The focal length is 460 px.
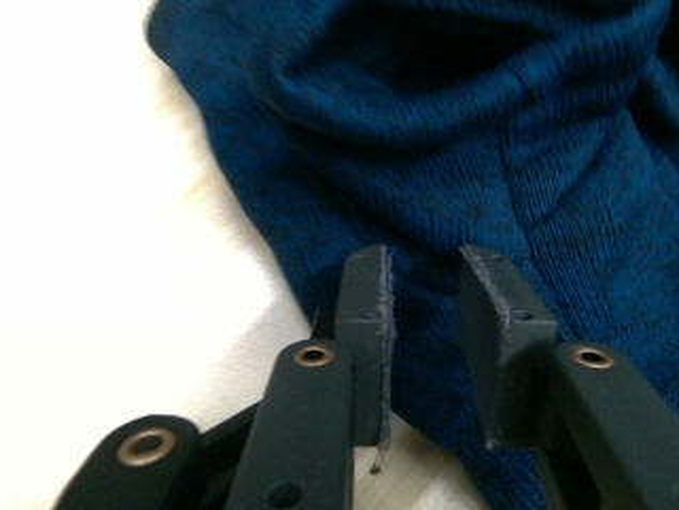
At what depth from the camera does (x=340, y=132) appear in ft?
0.306

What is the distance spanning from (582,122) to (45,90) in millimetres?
158

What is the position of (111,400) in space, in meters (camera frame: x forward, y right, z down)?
(0.116, -0.055, 0.035)

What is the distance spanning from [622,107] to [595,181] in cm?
2.2

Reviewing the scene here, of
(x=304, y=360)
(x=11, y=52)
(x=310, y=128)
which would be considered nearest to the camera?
(x=304, y=360)

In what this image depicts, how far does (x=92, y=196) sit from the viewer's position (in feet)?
0.452

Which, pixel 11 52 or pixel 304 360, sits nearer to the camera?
pixel 304 360

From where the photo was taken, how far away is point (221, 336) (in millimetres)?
123

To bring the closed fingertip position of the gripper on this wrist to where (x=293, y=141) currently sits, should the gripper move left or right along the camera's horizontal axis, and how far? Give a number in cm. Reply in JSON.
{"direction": "left", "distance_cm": 3.1}

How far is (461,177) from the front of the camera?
100 mm

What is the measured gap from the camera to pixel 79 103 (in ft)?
0.494

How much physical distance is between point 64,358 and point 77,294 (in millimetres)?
17

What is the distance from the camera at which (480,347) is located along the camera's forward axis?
0.263ft

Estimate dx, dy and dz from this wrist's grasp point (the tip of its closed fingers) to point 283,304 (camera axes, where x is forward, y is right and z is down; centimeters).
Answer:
(1.3, -3.5, 0.6)

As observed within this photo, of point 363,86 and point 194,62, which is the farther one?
point 194,62

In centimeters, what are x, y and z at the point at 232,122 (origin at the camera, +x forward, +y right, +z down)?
(12.5, -2.8, -3.5)

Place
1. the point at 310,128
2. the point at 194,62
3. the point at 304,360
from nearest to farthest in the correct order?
the point at 304,360
the point at 310,128
the point at 194,62

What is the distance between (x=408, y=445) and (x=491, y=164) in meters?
0.070

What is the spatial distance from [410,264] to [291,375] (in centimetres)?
4.6

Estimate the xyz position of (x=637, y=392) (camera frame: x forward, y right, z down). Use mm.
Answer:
(57, 39, 18)

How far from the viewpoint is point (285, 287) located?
126mm

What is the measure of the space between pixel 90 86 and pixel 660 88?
6.92 inches

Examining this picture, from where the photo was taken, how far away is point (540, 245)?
0.104m

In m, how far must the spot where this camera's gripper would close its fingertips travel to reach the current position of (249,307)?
0.047

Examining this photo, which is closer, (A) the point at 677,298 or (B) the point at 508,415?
(B) the point at 508,415

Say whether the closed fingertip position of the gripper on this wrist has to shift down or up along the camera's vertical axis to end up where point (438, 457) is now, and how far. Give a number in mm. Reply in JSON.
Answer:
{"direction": "down", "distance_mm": 42}

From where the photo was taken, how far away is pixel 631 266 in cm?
10.8
